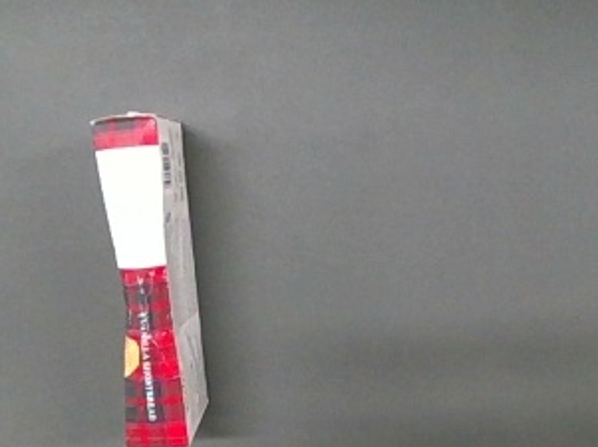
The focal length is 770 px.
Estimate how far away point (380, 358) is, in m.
0.54
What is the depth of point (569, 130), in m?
0.51
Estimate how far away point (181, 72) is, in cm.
50.4
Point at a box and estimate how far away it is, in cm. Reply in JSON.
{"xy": [142, 144], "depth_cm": 43.3}
